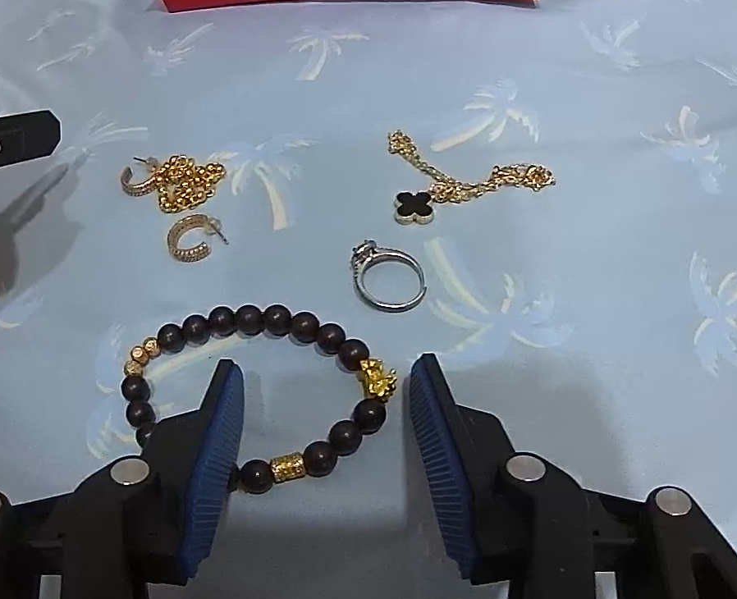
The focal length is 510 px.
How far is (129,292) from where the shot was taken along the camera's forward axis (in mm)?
152

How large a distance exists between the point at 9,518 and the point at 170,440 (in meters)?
0.04

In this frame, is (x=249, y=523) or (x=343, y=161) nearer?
(x=249, y=523)

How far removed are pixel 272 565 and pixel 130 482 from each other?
1.93 inches

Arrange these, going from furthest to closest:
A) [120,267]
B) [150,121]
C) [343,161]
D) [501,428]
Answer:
1. [150,121]
2. [343,161]
3. [120,267]
4. [501,428]

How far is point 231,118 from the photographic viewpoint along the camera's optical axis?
20.2 centimetres

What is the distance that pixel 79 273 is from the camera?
0.517 feet

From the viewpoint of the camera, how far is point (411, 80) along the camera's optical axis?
20.9 centimetres

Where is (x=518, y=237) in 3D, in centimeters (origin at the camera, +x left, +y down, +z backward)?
(-4.8, -1.9, -15.7)

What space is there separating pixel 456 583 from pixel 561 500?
0.144 feet

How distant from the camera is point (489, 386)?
0.425ft

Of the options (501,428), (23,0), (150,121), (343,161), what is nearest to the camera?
(501,428)

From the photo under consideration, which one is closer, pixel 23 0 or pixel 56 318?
pixel 56 318

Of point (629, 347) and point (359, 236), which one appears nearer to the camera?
point (629, 347)

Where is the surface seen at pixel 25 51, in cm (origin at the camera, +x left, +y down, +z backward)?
(25.3, -17.9, -27.9)

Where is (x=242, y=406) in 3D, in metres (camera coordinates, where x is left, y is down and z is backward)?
(0.032, 0.028, -0.125)

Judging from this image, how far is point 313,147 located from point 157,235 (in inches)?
2.67

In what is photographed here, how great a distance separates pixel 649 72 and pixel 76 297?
0.27m

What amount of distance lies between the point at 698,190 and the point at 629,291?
64 mm

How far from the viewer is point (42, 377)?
0.443 feet

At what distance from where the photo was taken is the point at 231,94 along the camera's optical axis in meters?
0.21

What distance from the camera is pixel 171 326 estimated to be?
14.0 cm

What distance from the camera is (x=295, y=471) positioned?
11.7 centimetres
